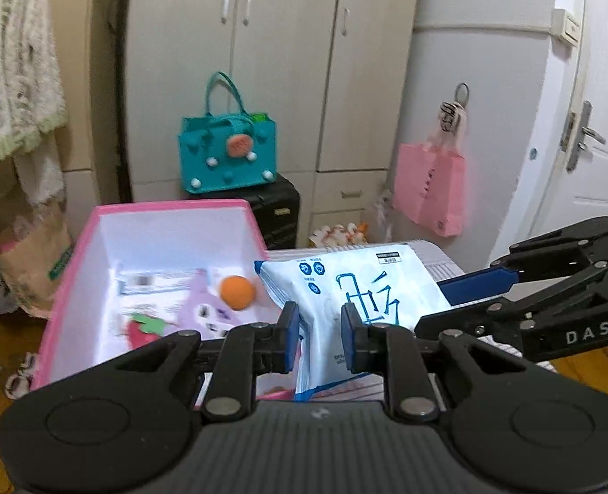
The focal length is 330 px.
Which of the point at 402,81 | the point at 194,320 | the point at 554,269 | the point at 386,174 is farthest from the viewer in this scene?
the point at 386,174

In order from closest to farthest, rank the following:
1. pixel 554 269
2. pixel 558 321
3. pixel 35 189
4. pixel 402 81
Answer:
pixel 558 321, pixel 554 269, pixel 35 189, pixel 402 81

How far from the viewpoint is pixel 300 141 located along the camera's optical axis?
1195 millimetres

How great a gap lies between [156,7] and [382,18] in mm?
811

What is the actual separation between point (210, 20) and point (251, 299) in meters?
0.921

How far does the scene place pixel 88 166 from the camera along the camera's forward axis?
3.401 ft

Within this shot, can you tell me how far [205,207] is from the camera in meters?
0.419

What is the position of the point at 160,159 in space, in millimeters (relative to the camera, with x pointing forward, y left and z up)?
(1037, 492, 294)

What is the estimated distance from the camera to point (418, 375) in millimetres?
73

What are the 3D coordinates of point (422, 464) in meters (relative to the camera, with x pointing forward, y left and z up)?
(0.045, -0.019, -0.037)

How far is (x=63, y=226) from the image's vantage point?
0.983m

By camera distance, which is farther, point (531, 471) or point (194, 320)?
point (194, 320)

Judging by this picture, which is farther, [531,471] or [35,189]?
[35,189]

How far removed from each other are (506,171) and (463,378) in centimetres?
94.7

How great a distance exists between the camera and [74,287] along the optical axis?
0.273 m

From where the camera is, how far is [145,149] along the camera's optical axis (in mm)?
996

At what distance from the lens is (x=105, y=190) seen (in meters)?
1.150

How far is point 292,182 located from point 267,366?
121.4cm

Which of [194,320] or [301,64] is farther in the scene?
[301,64]

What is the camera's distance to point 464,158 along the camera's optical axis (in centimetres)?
93.4

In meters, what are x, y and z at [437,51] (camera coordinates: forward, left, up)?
(1.018, -0.495, 0.729)

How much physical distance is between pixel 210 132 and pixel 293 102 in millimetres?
366

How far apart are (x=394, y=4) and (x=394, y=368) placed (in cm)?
135.7
